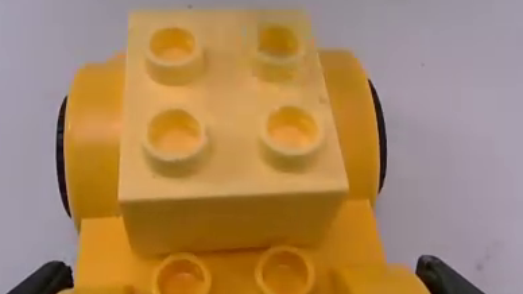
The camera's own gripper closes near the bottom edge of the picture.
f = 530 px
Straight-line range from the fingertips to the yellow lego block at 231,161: 30 mm.
